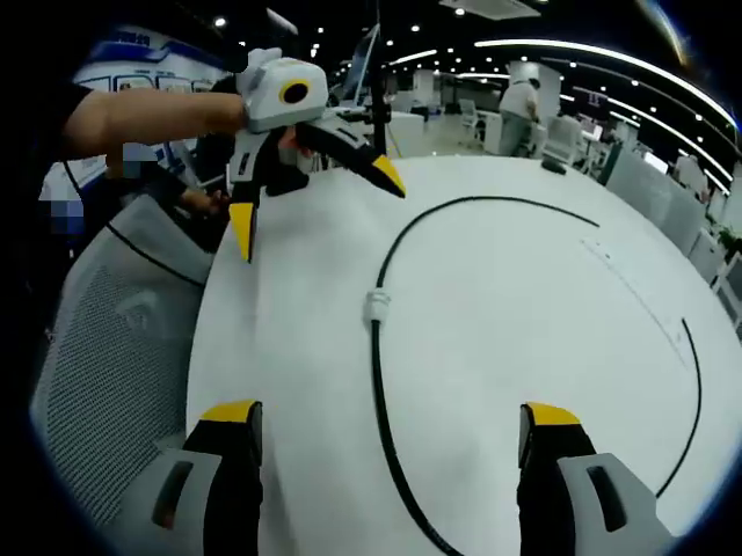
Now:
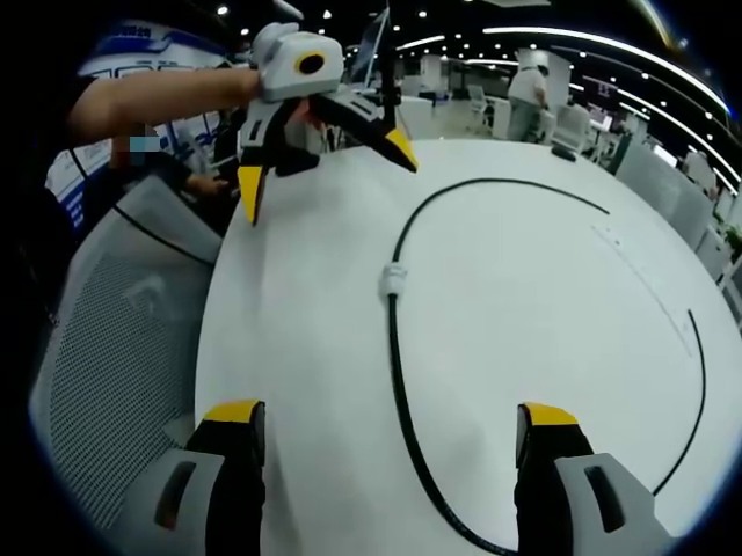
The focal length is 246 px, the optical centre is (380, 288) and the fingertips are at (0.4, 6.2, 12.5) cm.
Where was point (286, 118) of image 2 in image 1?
[276, 143]
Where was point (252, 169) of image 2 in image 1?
[242, 206]
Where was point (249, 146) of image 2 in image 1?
[239, 181]
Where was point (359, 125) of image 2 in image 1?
[346, 152]
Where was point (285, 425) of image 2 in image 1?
[282, 434]
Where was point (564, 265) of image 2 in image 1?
[553, 282]
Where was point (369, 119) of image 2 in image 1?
[355, 146]
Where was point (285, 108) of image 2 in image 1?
[272, 137]
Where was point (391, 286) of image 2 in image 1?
[375, 311]
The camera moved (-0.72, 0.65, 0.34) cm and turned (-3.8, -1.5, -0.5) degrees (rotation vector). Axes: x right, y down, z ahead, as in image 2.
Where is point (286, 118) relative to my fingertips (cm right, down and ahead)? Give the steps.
In image 1: (276, 143)
Lens distortion: too large to triangulate
Depth ≈ 19.1 cm
Right of the camera ≈ -9.4 cm
Down from the camera ≈ -17.1 cm
From the fingertips = (right, down, depth) − fingertips = (-9.4, -17.1, 19.1) − (0.4, 6.2, 12.5) = (-9.8, -23.3, 6.6) cm
Would closing now pinch that exact spot? no
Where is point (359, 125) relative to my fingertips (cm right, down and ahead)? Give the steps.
In image 1: (346, 152)
Lens distortion: too large to triangulate
Depth ≈ 20.8 cm
Right of the camera ≈ -2.0 cm
Down from the camera ≈ -16.4 cm
From the fingertips = (right, down, depth) − fingertips = (-2.0, -16.4, 20.8) − (0.4, 6.2, 12.5) = (-2.4, -22.6, 8.3) cm
Would closing now pinch that exact spot? no
